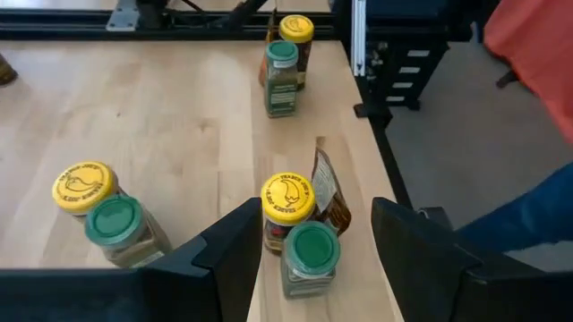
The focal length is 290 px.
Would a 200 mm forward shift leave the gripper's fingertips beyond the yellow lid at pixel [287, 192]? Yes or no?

yes

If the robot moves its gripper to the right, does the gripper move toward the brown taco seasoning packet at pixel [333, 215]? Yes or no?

yes

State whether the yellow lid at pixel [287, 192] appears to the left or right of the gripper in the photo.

left

